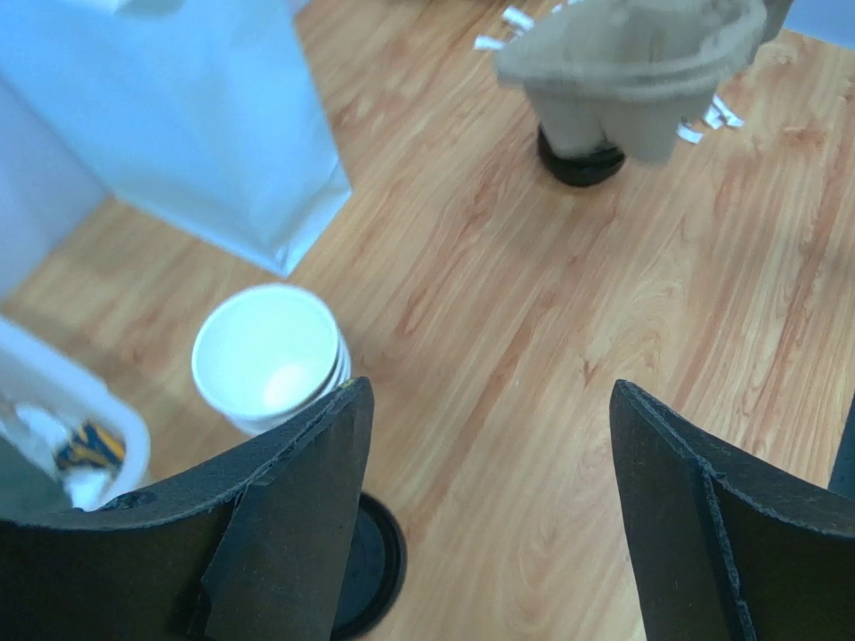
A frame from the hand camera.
Measured along the approach axis, the fingertips are short of the cup at <270, 359> by 0.127 meters.
With respect to the gripper tips, the lateral displacement of the cup at <270, 359> is 0.137 meters left.
